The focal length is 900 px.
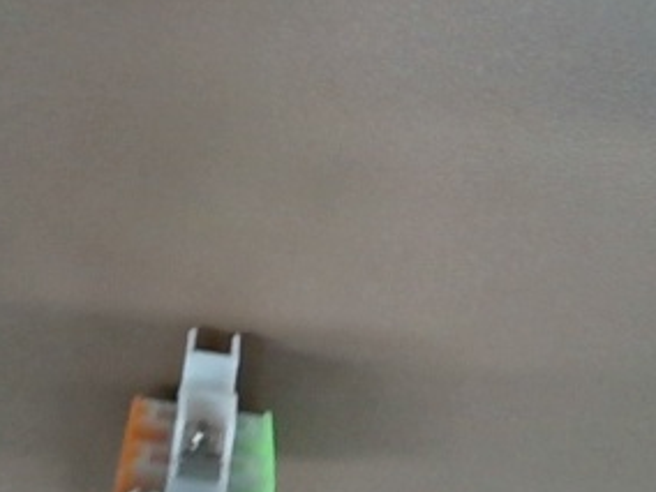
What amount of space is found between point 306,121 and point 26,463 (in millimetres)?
100

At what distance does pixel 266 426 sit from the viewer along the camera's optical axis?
187mm

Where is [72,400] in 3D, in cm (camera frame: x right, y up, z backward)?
(-5.5, -3.3, -19.2)

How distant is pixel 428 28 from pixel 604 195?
0.049 m

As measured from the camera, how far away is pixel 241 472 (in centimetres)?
17.4

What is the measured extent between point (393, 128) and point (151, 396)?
0.078m

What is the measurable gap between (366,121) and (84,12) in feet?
0.184

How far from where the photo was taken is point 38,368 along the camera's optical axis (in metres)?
0.187

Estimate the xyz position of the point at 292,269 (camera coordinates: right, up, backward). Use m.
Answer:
(-0.008, -0.005, -0.183)

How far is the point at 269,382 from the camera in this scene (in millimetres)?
194

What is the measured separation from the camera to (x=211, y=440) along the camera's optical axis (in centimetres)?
16.4

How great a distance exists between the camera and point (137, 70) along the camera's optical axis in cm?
16.2

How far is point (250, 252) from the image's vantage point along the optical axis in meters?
0.180

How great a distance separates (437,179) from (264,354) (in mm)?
52

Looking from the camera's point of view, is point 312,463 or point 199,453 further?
point 312,463

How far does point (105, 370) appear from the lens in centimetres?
18.9

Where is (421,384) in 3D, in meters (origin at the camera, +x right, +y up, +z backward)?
(0.019, -0.029, -0.197)

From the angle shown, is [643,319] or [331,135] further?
[643,319]

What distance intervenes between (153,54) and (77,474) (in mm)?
98

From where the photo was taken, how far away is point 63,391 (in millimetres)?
191
